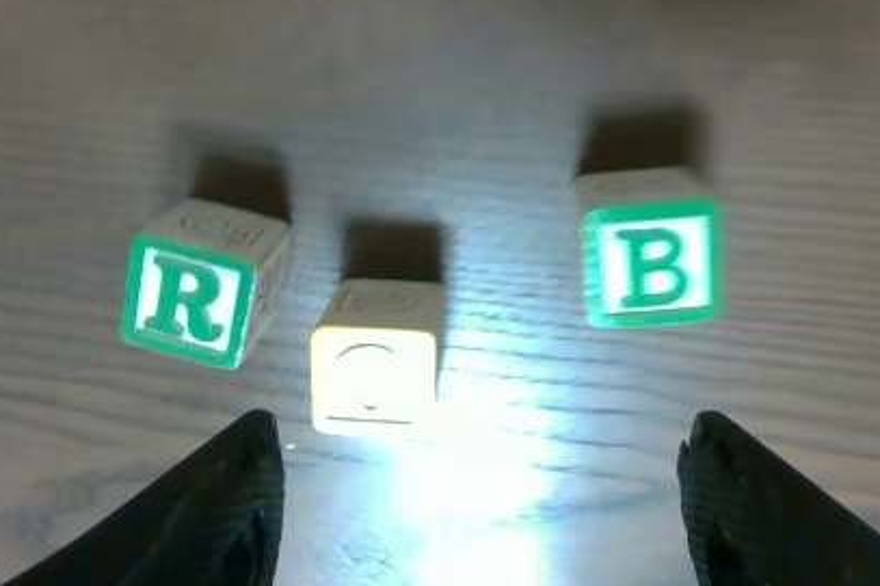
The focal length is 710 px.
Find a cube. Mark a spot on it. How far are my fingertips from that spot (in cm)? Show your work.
Where the fingertips would meet: pixel (470, 453), depth ≈ 9.5 cm
Cube: pixel (208, 256), depth ≈ 16.3 cm
Ahead = object depth − fingertip depth = 16.3 − 9.5 = 6.8 cm
Right of the fingertips ≈ -6.2 cm
Down from the fingertips ≈ -2.2 cm
Distance = √(ahead² + right² + down²) = √(6.8² + (-6.2)² + (-2.2)²) = 9.5 cm
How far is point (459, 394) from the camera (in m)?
0.205
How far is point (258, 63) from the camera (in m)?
0.180
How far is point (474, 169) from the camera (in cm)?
18.6
